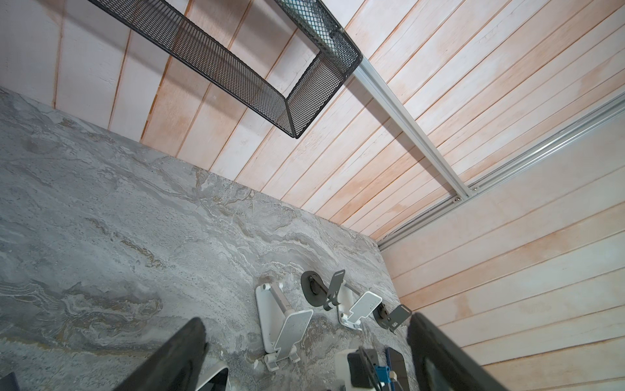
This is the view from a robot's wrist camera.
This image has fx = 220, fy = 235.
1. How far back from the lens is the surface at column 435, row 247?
The camera is 841 mm from the surface at column 435, row 247.
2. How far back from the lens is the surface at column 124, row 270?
The camera is 315 mm from the surface at column 124, row 270.
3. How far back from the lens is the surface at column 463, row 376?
The camera is 62 mm from the surface at column 463, row 376.
